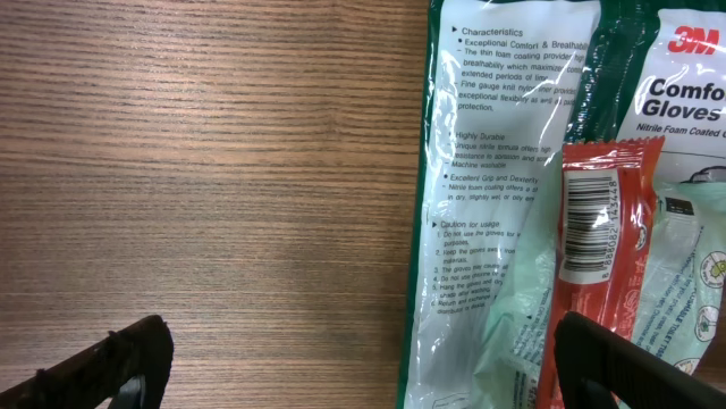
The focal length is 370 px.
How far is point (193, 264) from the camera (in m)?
0.15
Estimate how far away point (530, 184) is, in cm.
13.6
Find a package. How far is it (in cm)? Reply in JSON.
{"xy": [507, 46], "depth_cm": 12.3}
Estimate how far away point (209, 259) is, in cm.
15.3
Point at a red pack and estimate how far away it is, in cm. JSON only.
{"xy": [608, 194], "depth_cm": 9.8}
